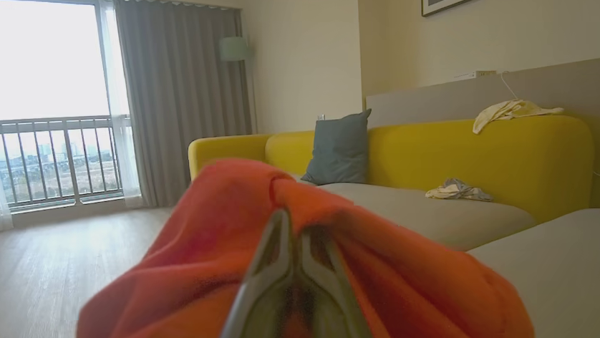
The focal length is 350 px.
pixel of the yellow sofa	(495, 152)
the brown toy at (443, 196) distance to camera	not in this picture
